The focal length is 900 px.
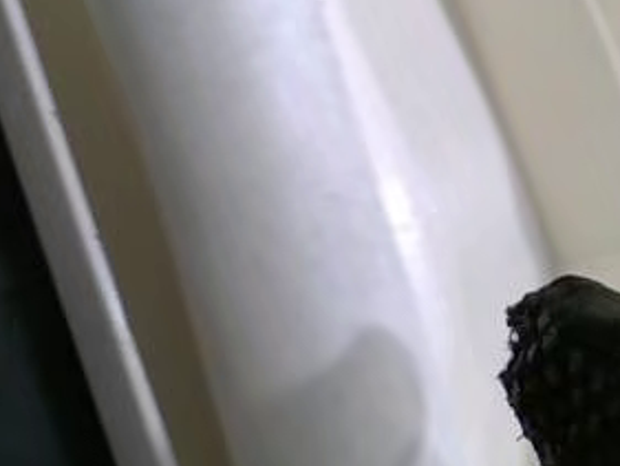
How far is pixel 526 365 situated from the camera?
0.101m

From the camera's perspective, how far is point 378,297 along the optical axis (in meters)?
0.126

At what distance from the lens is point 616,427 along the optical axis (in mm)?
86

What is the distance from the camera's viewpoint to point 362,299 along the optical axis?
125mm
